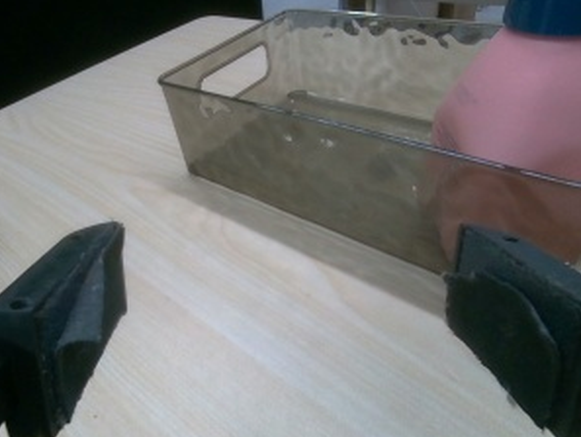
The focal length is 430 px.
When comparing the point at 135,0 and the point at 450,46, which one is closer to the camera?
the point at 450,46

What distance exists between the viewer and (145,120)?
0.402 meters

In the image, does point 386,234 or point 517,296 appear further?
point 386,234

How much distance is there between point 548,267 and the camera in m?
0.080

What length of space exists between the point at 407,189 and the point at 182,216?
155mm

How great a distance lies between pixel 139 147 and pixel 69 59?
2.970 ft

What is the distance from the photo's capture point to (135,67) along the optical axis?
1.682 ft

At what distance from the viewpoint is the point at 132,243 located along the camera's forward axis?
27.4 centimetres

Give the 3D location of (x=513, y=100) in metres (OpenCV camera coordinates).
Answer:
(0.085, -0.045, 0.171)

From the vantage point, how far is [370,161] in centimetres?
21.1

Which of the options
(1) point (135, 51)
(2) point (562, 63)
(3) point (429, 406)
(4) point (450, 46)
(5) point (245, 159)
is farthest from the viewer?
(1) point (135, 51)

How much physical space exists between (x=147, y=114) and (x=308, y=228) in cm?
23.4

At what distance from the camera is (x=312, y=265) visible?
0.248 meters

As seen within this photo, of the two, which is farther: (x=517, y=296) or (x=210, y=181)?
(x=210, y=181)

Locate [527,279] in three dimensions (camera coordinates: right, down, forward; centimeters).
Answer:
(4.1, 1.1, 7.9)

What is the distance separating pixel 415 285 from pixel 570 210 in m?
0.083

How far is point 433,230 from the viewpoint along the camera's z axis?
0.709 ft

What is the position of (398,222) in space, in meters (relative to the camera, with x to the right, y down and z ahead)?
(0.055, 0.002, 0.226)

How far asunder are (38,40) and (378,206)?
1.082 meters

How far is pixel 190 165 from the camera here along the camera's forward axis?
0.317m

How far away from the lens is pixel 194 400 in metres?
0.193

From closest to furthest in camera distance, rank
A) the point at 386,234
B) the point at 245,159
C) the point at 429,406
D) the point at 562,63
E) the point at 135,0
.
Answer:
the point at 562,63 → the point at 429,406 → the point at 386,234 → the point at 245,159 → the point at 135,0

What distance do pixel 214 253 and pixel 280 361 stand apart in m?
0.085
